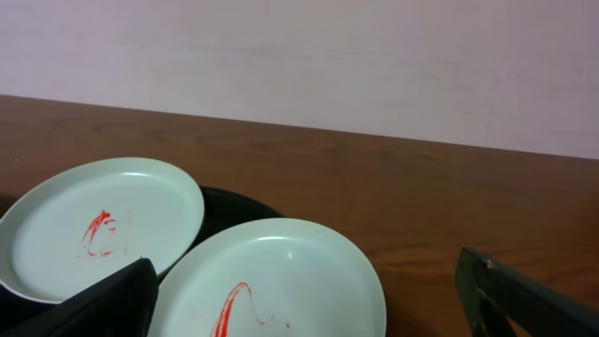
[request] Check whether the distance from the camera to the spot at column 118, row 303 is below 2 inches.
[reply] no
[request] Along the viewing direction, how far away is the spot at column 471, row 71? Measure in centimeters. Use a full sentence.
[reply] The camera sees the spot at column 471, row 71 at a depth of 52.4 centimeters.
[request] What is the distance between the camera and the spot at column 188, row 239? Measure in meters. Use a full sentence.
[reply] The spot at column 188, row 239 lies at roughly 0.308 meters from the camera.
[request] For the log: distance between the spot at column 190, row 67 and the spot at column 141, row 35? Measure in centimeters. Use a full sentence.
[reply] A string stretched from the spot at column 190, row 67 to the spot at column 141, row 35 would measure 10.2 centimeters.
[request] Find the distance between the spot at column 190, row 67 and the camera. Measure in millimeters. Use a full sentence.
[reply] The z-distance from the camera to the spot at column 190, row 67 is 575 millimeters.
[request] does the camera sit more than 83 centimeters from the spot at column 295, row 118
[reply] no
